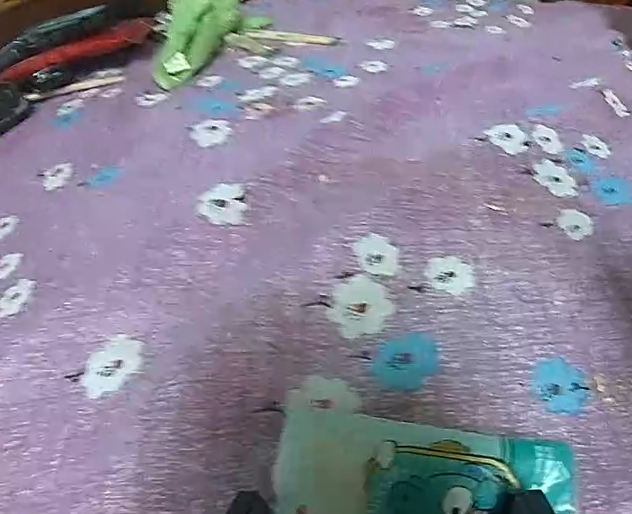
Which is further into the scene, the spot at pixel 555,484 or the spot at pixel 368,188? the spot at pixel 368,188
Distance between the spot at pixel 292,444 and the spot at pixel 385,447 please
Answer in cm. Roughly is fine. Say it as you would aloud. two centimetres
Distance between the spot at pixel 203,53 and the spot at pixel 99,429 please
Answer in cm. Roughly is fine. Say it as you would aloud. thirty-two centimetres
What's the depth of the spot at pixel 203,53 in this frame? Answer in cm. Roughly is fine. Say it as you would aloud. thirty-nine centimetres
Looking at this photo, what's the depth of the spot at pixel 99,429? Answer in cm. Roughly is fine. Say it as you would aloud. fifteen centimetres
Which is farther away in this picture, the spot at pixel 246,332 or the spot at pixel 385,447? the spot at pixel 246,332
